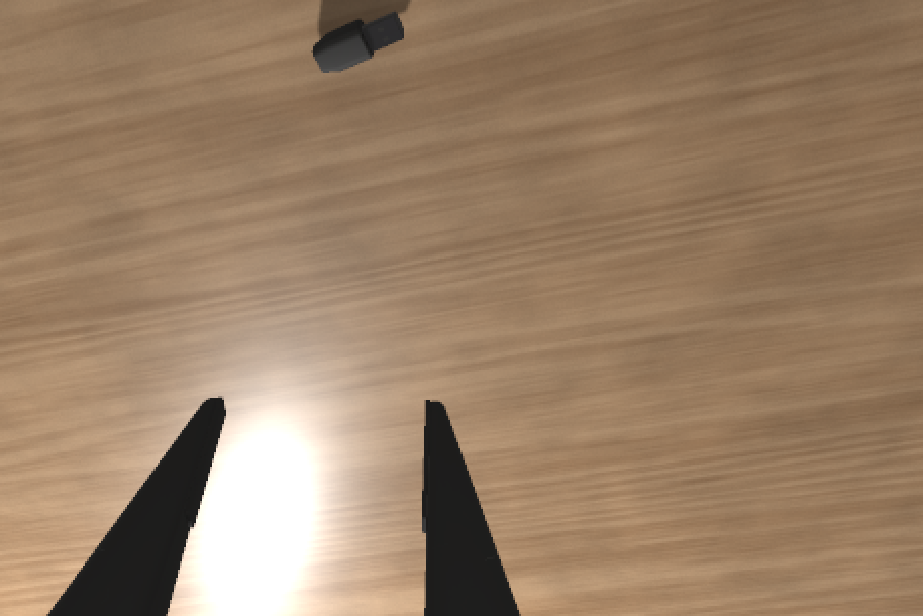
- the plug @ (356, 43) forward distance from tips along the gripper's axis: 16.0 cm
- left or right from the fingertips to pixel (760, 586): Right
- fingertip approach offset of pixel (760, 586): 17.6 cm
